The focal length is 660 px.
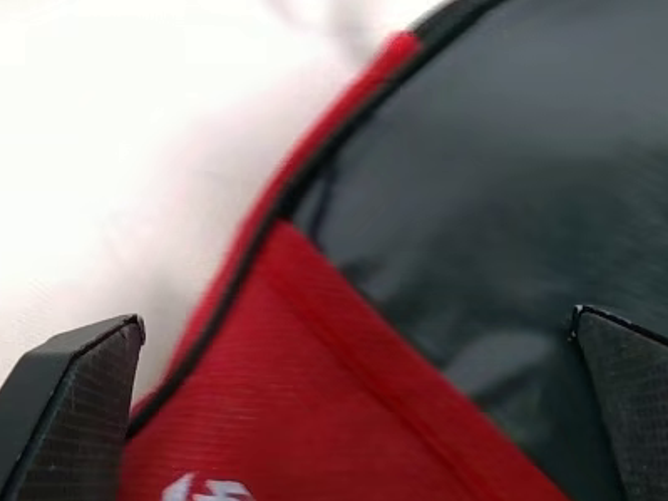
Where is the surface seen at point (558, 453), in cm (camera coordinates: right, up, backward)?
(3.4, -3.1, -10.0)

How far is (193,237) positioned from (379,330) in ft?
0.129

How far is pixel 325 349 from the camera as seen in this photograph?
0.357 feet

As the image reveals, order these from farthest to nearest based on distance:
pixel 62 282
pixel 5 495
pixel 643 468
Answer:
pixel 62 282 → pixel 643 468 → pixel 5 495

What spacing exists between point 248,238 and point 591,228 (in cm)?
5.8

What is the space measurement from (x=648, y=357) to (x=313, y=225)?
2.16 inches

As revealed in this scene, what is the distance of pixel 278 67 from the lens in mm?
143

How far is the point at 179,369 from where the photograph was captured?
0.104 m

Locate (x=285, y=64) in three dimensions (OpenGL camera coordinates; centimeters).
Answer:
(-1.1, 4.0, -14.3)

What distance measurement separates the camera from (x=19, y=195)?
0.420ft

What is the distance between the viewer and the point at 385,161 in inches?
4.58

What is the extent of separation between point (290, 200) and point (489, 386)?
4.6cm

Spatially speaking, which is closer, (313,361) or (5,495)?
(5,495)

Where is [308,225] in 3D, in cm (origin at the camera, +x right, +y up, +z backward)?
(-0.5, 0.4, -11.4)

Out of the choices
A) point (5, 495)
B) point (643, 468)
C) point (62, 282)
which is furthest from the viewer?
point (62, 282)

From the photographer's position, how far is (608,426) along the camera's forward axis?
0.302 ft

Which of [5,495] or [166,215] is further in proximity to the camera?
[166,215]

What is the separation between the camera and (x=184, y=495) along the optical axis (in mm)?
96

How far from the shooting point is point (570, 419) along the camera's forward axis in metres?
0.101

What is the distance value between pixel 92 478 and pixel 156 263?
47mm

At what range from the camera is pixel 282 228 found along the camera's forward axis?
11.5 centimetres

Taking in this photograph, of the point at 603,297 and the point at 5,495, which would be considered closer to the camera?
the point at 5,495

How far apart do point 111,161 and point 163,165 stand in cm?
1.1
